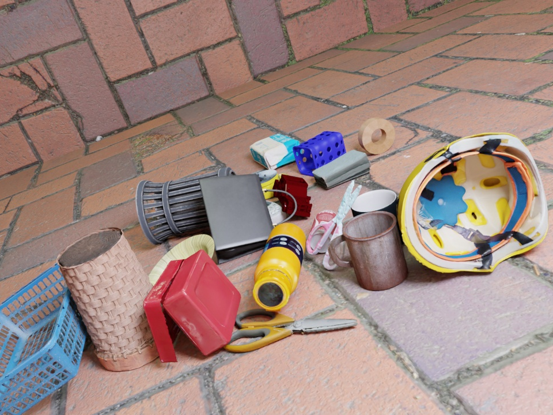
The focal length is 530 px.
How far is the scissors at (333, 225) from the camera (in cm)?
96.1
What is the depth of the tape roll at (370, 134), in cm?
139.4
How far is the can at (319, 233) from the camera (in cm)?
106.3
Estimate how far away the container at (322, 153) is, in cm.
143.1
